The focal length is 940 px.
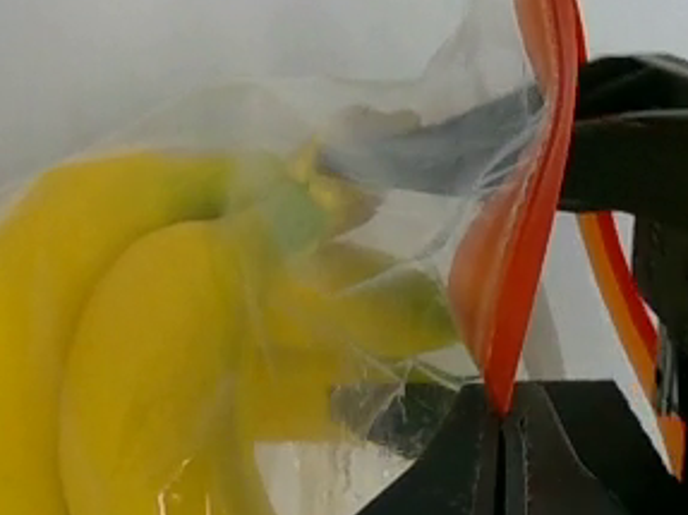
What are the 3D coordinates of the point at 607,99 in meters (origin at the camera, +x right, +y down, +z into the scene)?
(0.059, -0.035, 0.203)

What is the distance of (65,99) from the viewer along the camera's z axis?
0.347m

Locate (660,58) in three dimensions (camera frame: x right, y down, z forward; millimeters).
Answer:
(72, -46, 208)

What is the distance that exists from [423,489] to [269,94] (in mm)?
283

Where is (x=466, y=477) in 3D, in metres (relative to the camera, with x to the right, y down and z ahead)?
(0.013, 0.024, 0.101)

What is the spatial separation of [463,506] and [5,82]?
291 mm

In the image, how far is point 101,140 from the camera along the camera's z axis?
1.142 feet

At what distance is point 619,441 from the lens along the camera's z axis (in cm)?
21.7

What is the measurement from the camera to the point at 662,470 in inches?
8.12

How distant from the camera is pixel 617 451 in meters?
0.214

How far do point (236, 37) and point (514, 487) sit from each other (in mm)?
297

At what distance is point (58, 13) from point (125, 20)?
0.022m

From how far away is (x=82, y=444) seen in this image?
0.248 meters

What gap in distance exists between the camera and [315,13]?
1.245 ft

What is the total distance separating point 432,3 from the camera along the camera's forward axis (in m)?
0.397

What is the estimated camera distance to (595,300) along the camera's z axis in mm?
407

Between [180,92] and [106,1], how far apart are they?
40mm
